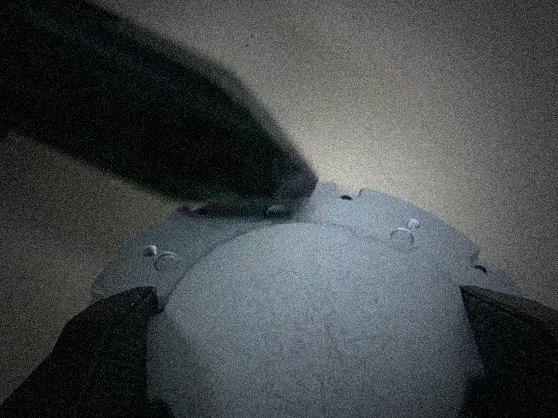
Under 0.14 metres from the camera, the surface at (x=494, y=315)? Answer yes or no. Yes.
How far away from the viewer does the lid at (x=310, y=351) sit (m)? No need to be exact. 0.09 metres.
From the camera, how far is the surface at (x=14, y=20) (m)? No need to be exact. 0.09 metres.
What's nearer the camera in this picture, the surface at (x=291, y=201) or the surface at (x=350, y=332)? The surface at (x=350, y=332).
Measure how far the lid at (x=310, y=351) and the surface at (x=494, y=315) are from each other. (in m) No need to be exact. 0.03 metres.
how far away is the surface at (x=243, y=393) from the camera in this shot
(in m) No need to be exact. 0.08 metres.
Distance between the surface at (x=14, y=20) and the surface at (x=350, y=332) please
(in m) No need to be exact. 0.08 metres.
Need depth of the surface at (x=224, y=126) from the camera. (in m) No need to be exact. 0.10 metres.
